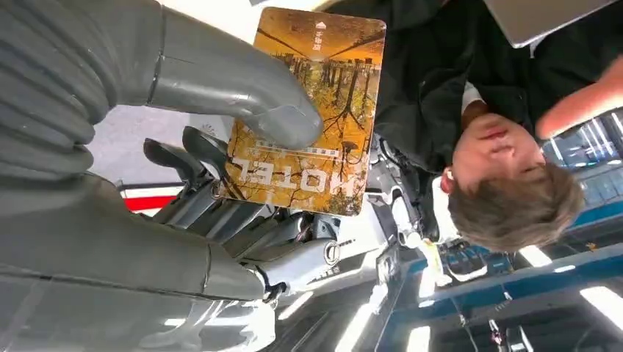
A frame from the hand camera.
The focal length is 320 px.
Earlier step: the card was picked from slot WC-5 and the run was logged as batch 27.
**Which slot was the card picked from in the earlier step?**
The card was picked from slot WC-5.

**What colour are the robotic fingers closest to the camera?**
Grey

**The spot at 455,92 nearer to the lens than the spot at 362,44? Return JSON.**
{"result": false}

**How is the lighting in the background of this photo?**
Bright overhead lights

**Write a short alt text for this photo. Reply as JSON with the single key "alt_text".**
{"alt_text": "Upside-down view of grey robotic fingers holding a printed card, with a person in dark clothing in an indoor space behind."}

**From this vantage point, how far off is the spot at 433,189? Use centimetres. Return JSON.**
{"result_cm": 182}

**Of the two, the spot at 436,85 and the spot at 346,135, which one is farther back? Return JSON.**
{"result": "spot at 436,85"}

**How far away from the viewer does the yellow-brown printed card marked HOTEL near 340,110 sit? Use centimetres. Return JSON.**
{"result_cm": 12}

